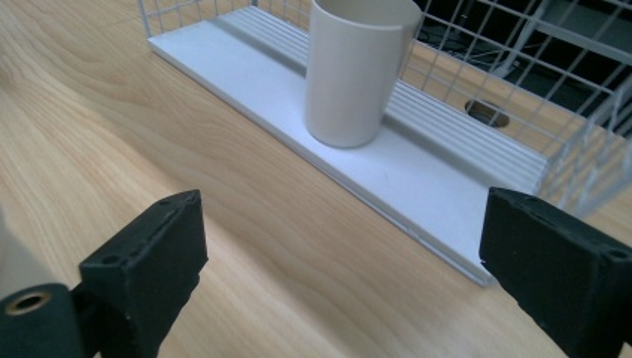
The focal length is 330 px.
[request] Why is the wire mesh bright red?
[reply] The wire mesh is white, not red.
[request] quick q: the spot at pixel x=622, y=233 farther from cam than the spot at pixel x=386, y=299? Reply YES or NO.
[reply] YES.
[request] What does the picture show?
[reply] A white cup stands on a white rack with wire mesh sides on a light wood-grain surface, with black gripper fingers in the foreground.
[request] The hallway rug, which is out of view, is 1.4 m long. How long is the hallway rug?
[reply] The hallway rug is 1.4 m long.
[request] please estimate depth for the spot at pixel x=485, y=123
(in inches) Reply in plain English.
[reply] Approximately 14 in.
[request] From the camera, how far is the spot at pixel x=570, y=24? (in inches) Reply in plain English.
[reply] Estimated at 55 in.
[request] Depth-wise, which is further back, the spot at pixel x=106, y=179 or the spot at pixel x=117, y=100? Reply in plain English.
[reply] The farther one is the spot at pixel x=117, y=100.
